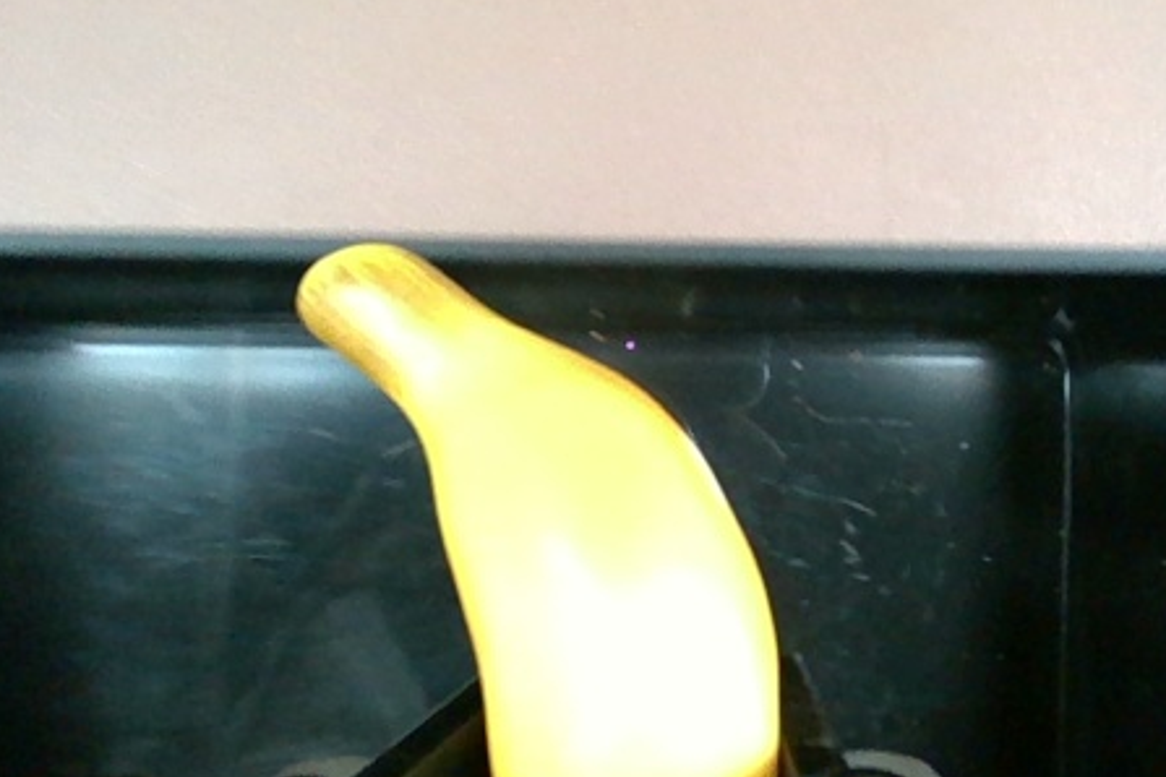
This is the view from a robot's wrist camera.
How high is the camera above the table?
0.256m.
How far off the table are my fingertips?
0.092m.
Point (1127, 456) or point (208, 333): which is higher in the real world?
Point (1127, 456).
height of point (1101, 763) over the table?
0.017m.
